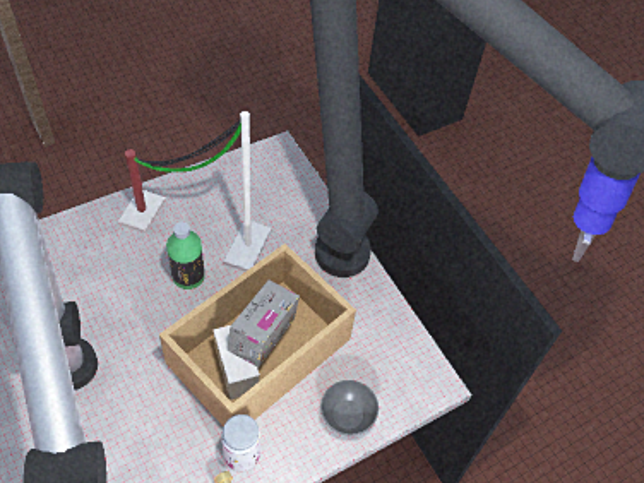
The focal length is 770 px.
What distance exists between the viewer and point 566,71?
3.340 ft

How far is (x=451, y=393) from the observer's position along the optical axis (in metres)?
1.494

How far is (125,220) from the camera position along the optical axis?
165.7 cm

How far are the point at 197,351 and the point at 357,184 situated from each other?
17.62 inches

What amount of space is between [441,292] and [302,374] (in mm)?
466

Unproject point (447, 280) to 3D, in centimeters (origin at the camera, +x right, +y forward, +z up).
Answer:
(28.4, 173.0, -8.7)

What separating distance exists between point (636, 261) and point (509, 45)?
1982 mm

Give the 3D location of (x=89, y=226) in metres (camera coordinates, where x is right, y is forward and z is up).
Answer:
(-0.487, 1.660, 0.030)

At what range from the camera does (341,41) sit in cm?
117.9

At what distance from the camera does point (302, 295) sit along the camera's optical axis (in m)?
1.573

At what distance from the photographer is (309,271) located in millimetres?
1490

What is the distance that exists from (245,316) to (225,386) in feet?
0.540

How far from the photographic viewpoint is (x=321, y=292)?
149.3 cm

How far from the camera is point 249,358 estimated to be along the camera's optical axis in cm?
141.0
